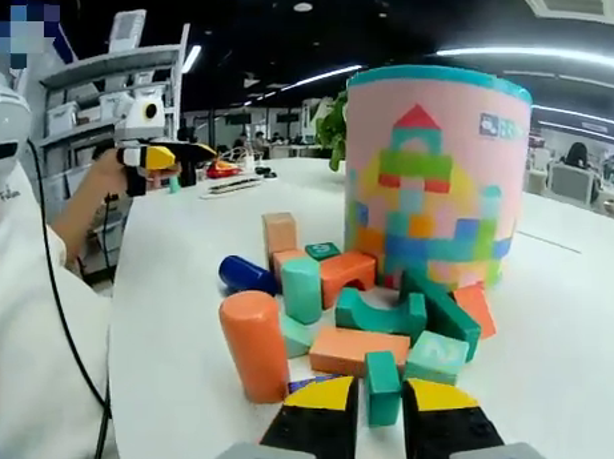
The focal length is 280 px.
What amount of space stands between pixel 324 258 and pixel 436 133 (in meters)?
0.146

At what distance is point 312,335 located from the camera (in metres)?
0.191

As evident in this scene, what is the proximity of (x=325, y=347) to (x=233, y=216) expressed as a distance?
41.2 cm

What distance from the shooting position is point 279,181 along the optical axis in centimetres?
91.0

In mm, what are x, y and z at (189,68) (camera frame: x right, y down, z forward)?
(-2467, -3123, 4490)

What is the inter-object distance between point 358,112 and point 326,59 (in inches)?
212.32

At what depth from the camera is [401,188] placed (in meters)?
0.217

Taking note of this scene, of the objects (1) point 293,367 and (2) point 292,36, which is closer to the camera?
(1) point 293,367

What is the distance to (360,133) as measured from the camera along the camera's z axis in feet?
0.793

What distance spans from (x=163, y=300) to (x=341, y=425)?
0.794 ft

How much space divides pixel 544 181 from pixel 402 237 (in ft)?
10.386

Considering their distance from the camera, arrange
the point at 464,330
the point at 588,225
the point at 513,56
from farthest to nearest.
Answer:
1. the point at 513,56
2. the point at 588,225
3. the point at 464,330

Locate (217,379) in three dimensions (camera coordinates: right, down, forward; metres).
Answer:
(-0.062, 0.092, 0.154)

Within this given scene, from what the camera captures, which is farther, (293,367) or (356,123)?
(356,123)

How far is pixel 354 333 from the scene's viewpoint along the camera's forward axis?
16.9cm

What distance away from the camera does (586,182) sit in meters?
1.474

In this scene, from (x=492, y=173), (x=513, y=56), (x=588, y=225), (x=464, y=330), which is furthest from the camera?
(x=513, y=56)

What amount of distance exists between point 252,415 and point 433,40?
182.02 inches

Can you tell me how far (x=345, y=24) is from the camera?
319.3cm

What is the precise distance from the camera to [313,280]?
197 millimetres

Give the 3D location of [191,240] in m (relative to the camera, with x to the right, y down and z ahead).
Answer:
(-0.185, 0.013, 0.416)

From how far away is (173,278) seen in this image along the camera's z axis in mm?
293
